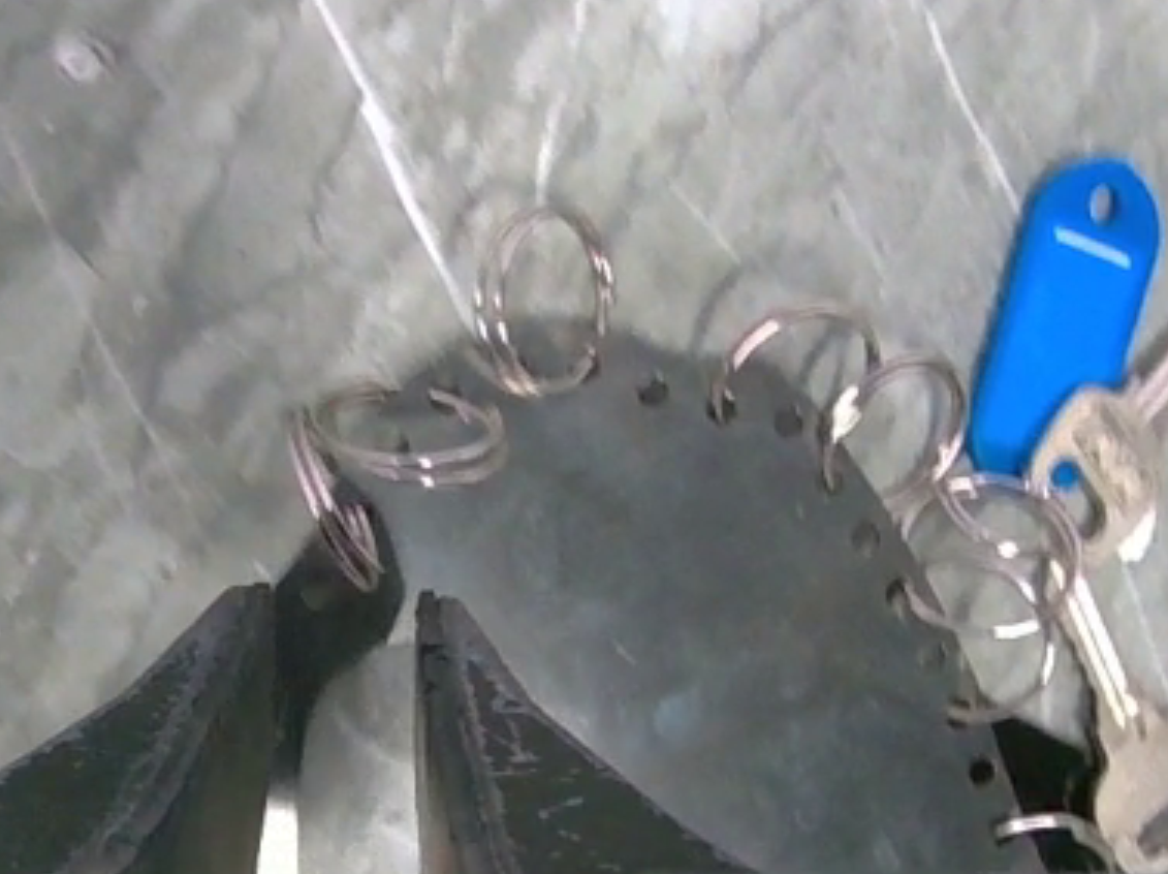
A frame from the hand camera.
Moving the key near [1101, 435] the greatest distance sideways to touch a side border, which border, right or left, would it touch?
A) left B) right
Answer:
A) left
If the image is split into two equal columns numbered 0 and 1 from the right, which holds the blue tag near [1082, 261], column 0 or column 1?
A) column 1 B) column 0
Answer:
B) column 0
